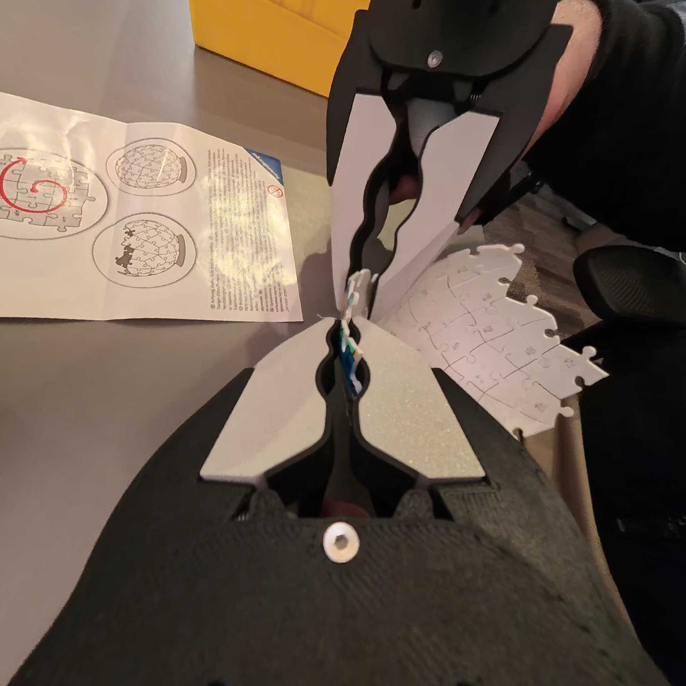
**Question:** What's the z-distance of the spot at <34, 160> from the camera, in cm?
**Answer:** About 16.2 centimeters

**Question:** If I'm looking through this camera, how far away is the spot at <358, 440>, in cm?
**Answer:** About 7.1 centimeters

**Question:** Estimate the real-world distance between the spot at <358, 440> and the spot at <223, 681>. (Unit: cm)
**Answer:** About 4.4 centimeters

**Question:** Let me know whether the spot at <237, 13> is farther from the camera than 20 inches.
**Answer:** No

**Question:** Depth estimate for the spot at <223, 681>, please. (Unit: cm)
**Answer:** About 3.6 centimeters

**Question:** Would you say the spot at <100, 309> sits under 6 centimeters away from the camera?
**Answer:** No

